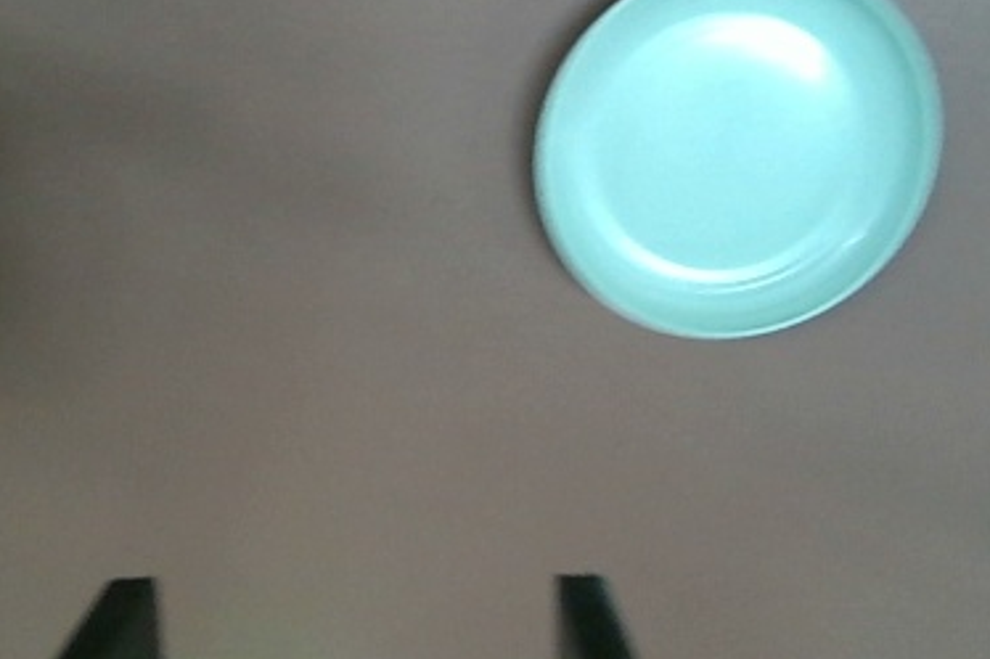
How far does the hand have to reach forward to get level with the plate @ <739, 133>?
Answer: ~376 millimetres
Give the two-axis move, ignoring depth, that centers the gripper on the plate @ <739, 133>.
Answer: right 165 millimetres / up 60 millimetres
